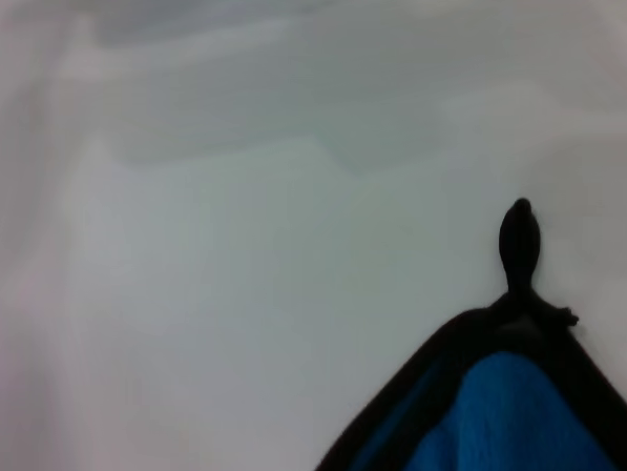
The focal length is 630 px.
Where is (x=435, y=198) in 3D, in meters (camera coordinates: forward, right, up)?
(0.266, 0.051, 0.016)

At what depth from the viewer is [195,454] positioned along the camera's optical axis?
0.758 ft

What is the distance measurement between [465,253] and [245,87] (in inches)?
5.81

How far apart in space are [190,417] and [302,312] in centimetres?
5.8

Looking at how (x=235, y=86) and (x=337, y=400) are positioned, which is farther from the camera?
(x=235, y=86)

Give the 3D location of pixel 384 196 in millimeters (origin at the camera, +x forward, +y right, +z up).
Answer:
(272, 31, 17)

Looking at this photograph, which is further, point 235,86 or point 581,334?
point 235,86

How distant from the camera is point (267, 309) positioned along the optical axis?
25.8 centimetres

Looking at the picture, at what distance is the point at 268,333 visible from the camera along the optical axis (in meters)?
0.252

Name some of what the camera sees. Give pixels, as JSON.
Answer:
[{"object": "rag", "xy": [522, 428]}]

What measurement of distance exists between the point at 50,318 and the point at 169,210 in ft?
0.224

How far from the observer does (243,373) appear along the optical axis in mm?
246

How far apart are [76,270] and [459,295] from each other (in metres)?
0.168

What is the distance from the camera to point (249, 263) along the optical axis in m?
0.271

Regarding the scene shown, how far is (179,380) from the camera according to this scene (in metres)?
0.249

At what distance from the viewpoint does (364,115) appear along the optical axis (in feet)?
0.977

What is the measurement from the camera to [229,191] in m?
0.294
